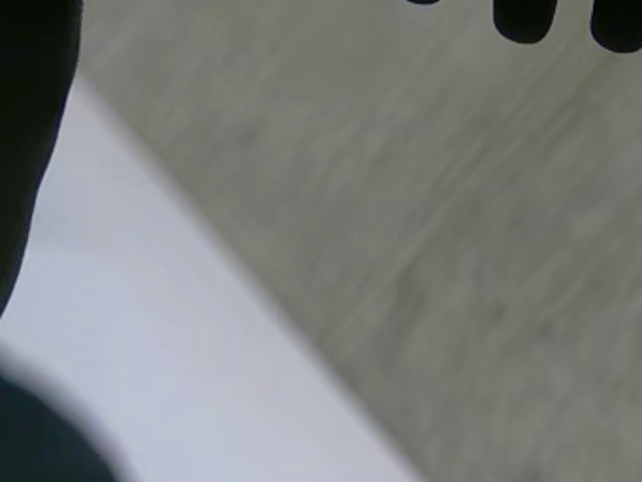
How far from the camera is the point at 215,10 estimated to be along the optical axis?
79.6 cm

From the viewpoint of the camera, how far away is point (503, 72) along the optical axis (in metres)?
0.62

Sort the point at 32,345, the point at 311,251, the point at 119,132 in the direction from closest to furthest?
1. the point at 32,345
2. the point at 311,251
3. the point at 119,132

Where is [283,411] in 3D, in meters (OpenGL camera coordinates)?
(-0.028, -0.130, -0.562)

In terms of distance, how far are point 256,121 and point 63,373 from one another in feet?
1.25

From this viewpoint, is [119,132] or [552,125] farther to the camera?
[119,132]

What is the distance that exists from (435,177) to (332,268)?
5.03 inches

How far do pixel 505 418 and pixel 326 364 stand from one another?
17.6 cm

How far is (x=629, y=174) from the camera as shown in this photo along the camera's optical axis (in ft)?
1.82

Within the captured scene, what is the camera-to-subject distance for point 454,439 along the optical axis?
0.61 metres

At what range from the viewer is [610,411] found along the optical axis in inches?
21.37

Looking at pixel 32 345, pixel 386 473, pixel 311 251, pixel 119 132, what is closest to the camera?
pixel 32 345

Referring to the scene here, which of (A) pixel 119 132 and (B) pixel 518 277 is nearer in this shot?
(B) pixel 518 277

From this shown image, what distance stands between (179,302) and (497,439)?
0.28 m

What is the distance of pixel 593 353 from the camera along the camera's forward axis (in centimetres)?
55.5

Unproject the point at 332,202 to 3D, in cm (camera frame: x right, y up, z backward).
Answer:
(1.2, 3.5, -69.6)

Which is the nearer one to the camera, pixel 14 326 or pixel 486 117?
pixel 14 326

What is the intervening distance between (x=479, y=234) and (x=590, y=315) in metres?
0.11

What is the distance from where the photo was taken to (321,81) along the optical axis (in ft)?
2.35

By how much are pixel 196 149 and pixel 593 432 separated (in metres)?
0.48

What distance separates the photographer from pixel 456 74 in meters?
0.64

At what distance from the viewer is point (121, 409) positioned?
1.446 ft

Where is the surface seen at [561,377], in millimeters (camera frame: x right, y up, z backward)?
(190, -108, -566)
